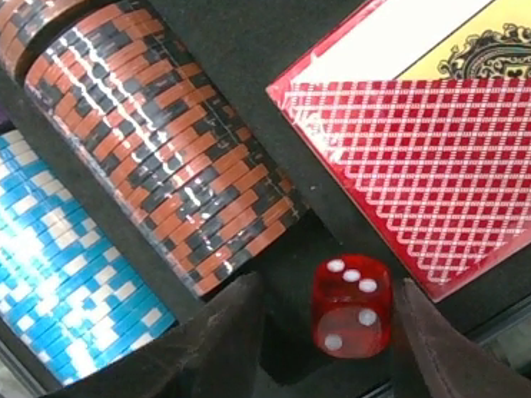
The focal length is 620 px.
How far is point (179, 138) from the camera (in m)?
0.143
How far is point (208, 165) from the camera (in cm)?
14.4
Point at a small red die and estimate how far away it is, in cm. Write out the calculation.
Pixel: (351, 291)
Edge pixels: (352, 255), (352, 358)
Apparent size = 358 - 255 = 103 px
Real size ~ 2.5 cm
Depth = focal length * real size / apparent size = 620 * 2.5 / 103 = 15.0 cm
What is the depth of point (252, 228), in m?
0.146
